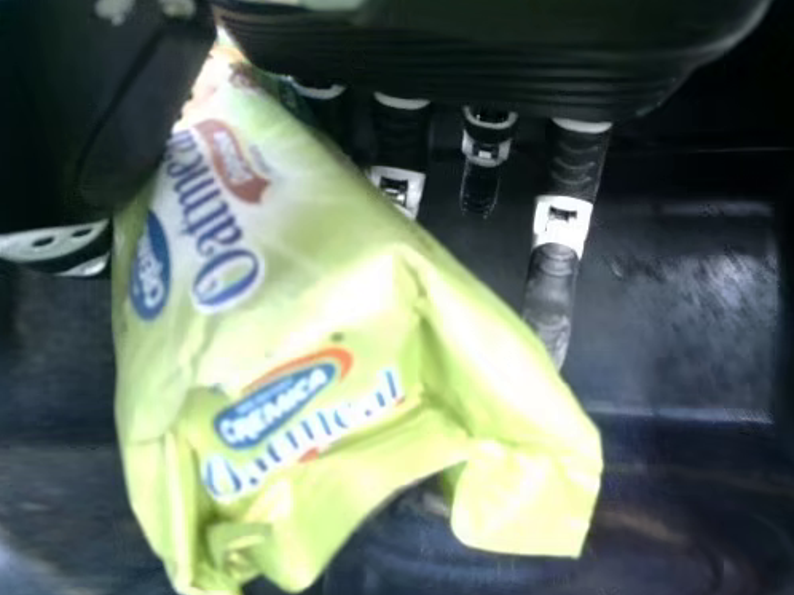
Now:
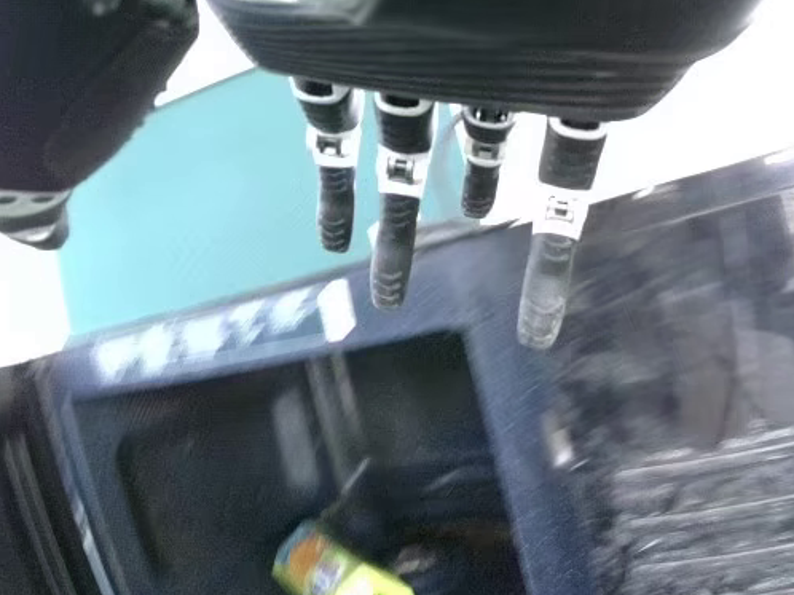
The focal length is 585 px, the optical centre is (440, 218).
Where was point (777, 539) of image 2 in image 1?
out of view
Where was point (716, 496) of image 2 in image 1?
out of view
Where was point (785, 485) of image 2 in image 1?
out of view
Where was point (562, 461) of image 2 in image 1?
out of view
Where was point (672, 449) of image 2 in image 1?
out of view
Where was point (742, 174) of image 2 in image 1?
out of view
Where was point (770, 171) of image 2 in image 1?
out of view
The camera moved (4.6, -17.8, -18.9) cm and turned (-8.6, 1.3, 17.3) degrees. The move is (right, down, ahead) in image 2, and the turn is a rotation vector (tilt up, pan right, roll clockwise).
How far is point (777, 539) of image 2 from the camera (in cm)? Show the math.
Same point in image 1: out of view, so can't triangulate
Depth: about 15.4 cm
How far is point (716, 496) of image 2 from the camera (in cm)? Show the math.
Same point in image 1: out of view, so can't triangulate
Depth: about 16.2 cm
